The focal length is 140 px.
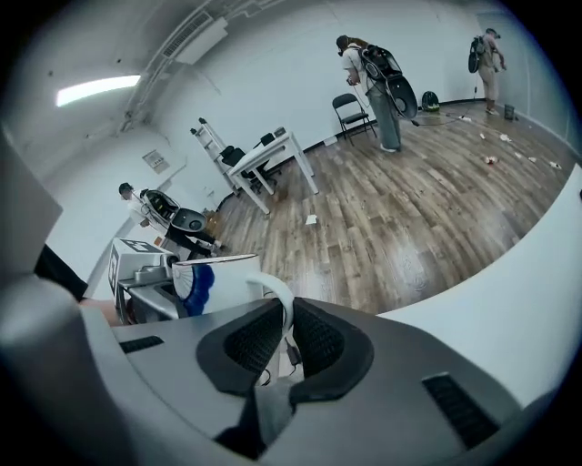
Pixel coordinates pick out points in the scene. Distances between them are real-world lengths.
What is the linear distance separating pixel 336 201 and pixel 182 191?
369.0cm

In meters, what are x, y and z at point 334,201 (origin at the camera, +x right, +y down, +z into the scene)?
(0.469, -0.309, 1.364)

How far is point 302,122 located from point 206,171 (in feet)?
8.797

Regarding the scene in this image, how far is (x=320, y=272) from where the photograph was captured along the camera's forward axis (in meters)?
0.971

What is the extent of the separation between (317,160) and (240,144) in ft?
6.040

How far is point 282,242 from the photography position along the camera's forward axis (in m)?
1.408

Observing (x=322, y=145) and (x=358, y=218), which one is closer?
(x=358, y=218)

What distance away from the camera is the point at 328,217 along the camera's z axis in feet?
4.164

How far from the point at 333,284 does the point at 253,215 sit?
67.24 inches

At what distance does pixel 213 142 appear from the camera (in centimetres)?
265.9

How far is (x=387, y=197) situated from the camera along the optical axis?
1.017 meters

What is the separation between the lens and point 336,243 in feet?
3.424

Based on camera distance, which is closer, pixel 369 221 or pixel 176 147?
pixel 369 221

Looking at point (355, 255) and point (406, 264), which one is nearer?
point (406, 264)

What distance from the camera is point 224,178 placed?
3.376 metres

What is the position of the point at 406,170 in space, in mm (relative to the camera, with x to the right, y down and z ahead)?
(1178, -607, 1058)

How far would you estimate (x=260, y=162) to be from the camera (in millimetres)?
1537
